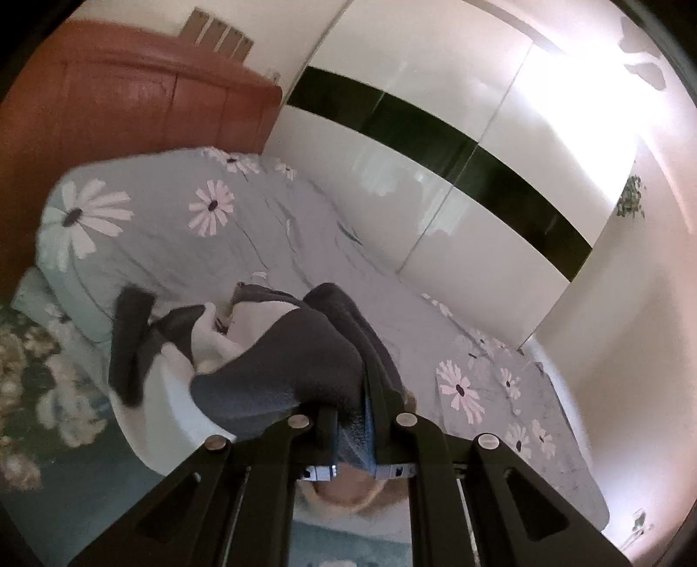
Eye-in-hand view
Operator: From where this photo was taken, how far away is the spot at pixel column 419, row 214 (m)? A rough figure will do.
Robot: 1.4
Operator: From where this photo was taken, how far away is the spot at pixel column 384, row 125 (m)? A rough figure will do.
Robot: 1.2
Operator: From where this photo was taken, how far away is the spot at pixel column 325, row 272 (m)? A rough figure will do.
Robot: 0.9
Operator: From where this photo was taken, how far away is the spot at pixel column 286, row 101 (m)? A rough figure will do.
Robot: 1.2
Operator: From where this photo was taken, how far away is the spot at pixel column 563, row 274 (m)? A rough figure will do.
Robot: 1.3
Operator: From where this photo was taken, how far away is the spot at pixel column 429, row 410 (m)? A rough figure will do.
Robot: 0.6
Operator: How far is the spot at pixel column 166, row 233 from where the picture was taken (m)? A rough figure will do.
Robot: 0.5
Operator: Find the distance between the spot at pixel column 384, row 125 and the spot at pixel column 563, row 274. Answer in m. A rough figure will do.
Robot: 1.4
